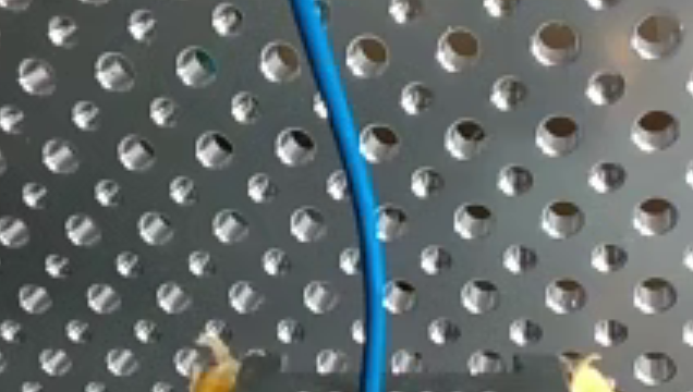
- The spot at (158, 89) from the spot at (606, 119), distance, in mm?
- Somewhere around 101 mm.
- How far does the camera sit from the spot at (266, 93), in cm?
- Estimated at 22.5 cm.
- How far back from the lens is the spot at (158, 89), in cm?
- Approximately 23.2 cm.
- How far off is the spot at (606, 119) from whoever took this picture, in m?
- Approximately 0.210 m.
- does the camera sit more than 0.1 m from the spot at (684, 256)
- Yes
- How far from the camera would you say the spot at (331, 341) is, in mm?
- Estimated at 251 mm.
